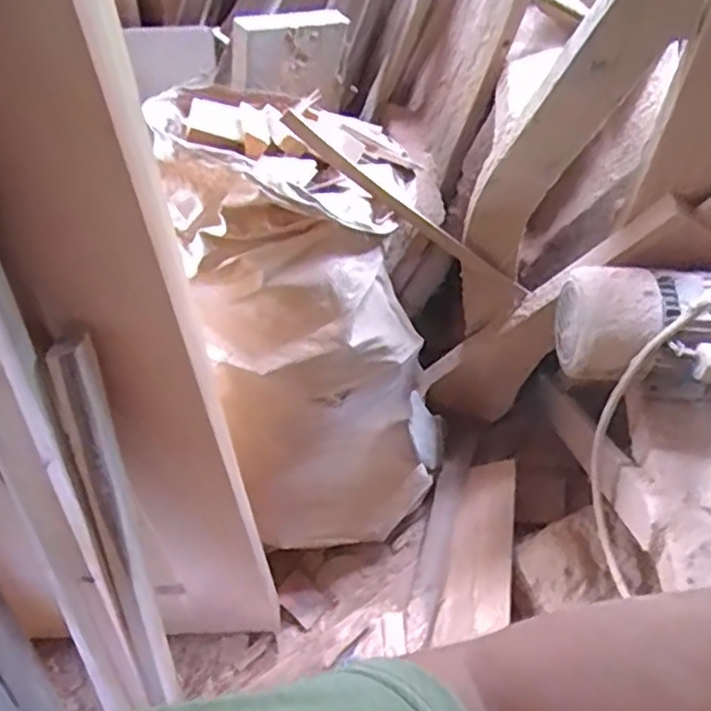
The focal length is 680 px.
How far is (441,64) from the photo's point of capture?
1.282 m

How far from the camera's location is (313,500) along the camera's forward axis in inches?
46.05

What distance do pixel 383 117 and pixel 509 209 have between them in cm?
45.2

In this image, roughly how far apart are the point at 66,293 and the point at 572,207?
87.2cm

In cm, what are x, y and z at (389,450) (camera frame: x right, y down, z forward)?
(5.9, 16.5, 119.4)

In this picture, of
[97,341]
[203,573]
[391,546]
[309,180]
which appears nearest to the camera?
[97,341]

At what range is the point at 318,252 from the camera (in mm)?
1007

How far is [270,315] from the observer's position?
1018 mm

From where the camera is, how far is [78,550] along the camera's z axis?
789 mm

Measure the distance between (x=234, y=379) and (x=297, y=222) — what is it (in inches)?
10.13

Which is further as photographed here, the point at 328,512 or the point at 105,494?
the point at 328,512

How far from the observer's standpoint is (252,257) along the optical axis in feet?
3.195

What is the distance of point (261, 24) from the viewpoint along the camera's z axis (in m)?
1.135

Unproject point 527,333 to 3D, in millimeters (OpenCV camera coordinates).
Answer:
(308, -39, 1223)

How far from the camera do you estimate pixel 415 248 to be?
133.7cm

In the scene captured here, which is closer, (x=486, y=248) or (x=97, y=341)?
(x=97, y=341)

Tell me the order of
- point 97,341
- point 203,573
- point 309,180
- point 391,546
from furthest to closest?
1. point 391,546
2. point 203,573
3. point 309,180
4. point 97,341

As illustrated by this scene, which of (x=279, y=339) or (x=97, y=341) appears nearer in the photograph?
(x=97, y=341)

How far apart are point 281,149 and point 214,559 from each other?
2.177 feet

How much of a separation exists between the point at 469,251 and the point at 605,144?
280mm

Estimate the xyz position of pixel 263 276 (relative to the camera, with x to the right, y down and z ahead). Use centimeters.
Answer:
(-13.4, -11.5, 99.6)

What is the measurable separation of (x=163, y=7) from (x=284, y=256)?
36.01 inches

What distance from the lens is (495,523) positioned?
4.264ft
